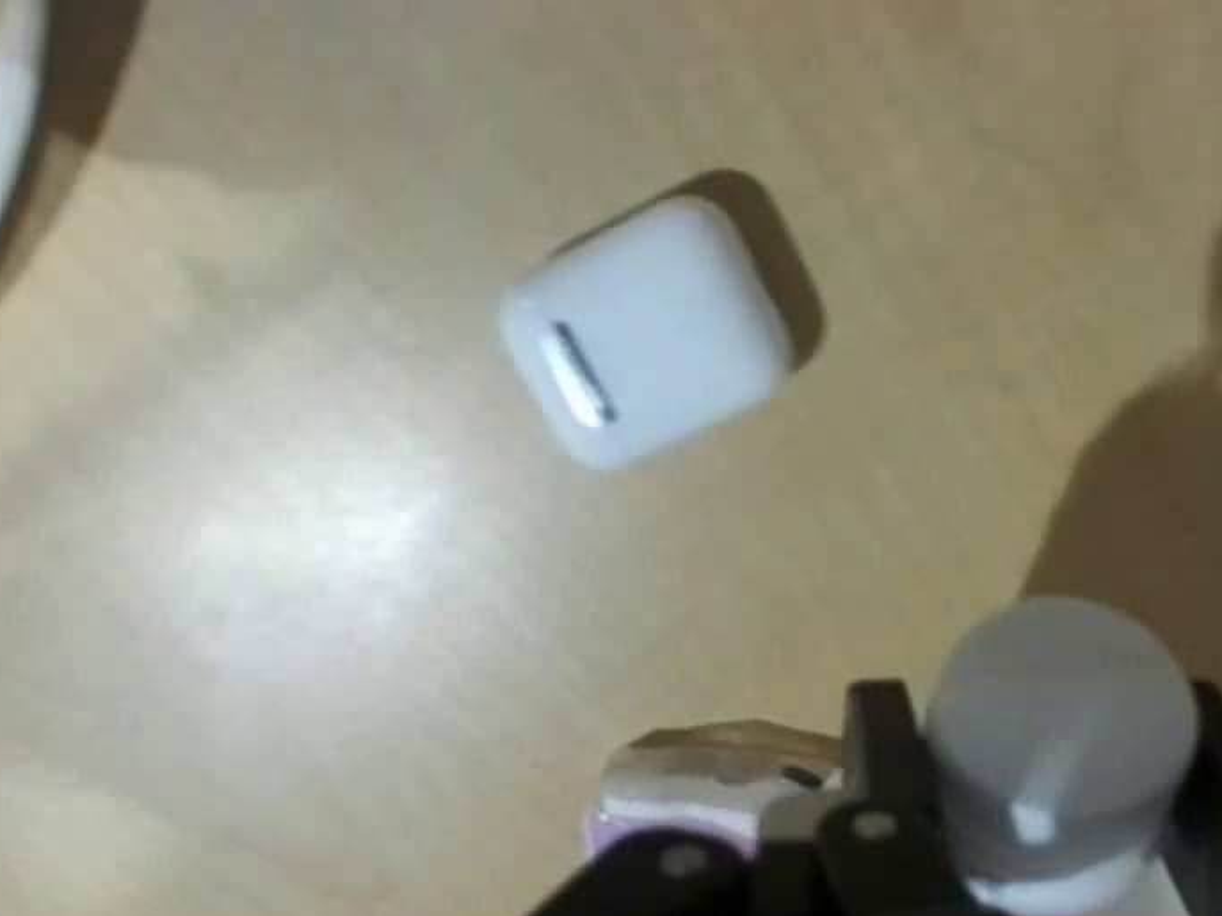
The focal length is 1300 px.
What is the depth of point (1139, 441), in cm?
27.8
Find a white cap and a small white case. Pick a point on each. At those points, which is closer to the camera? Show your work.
White cap: pixel (1062, 723), depth ≈ 15.7 cm
Small white case: pixel (644, 335), depth ≈ 25.7 cm
Comparison: 15.7 < 25.7
Answer: white cap
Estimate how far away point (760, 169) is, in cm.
26.4
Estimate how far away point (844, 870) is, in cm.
12.0
